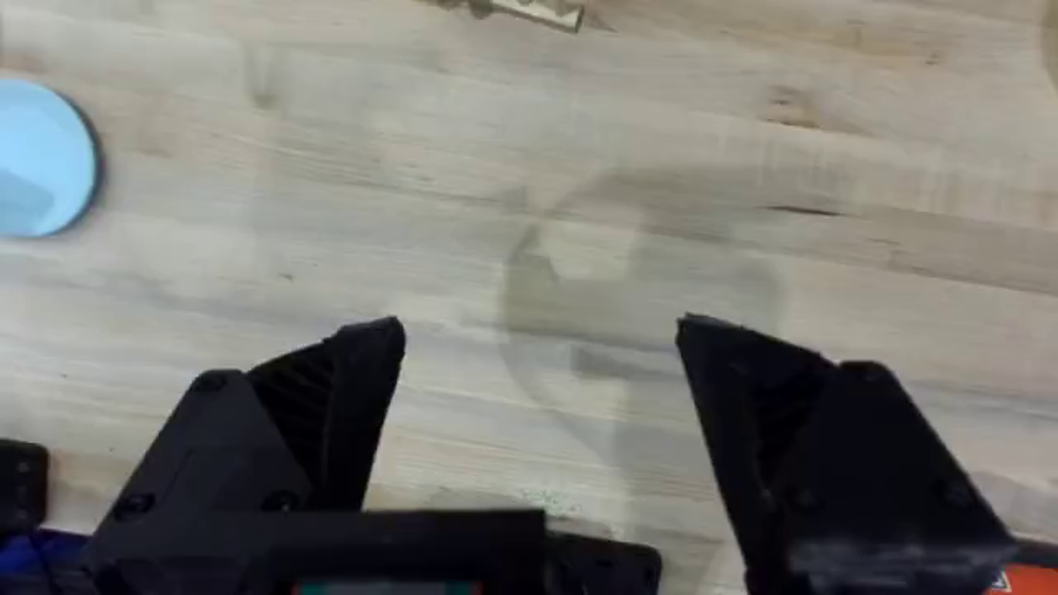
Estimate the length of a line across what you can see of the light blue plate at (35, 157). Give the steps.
True size: about 10.7 cm
Edge pixels: (51, 90), (51, 235)
Size in pixels = 235 - 90 = 145 px
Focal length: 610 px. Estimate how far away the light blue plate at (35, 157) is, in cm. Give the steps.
Depth = focal length * true size / size in pixels = 610 * 10.7 / 145 = 45.0 cm
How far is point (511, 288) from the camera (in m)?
0.454
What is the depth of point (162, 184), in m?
0.454
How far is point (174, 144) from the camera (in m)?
0.450
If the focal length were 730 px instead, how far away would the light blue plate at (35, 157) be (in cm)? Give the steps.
Depth = focal length * true size / size in pixels = 730 * 10.7 / 145 = 53.9 cm
